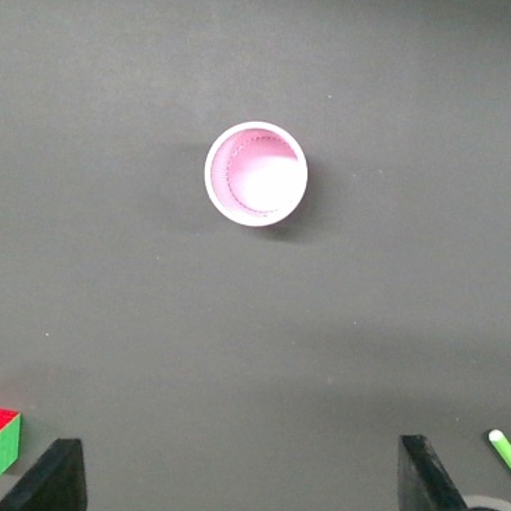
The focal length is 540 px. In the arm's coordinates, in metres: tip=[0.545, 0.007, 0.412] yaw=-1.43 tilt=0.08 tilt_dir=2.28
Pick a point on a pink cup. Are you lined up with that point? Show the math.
Pink cup: pixel (256, 173)
Where the gripper would land: (293, 276)
Error right in the picture ≈ -0.035 m
Error up in the picture ≈ 0.108 m
Picture right, in the arm's axes = (cos(yaw), sin(yaw)) = (cos(-1.43), sin(-1.43)) = (0.140, -0.990)
Picture up, in the arm's axes = (-sin(yaw), cos(yaw)) = (0.990, 0.140)
Move = error right * picture right + error up * picture up = -0.035 * (0.140, -0.990) + 0.108 * (0.990, 0.140) = (0.102, 0.050) m
New position = tip + move = (0.545, 0.007) + (0.102, 0.050) = (0.647, 0.057) m
Distance to move = sqrt(0.102^2 + 0.050^2) = 0.114 m
Lined up (within 0.02 m)? 0.114 >= 0.02, so no
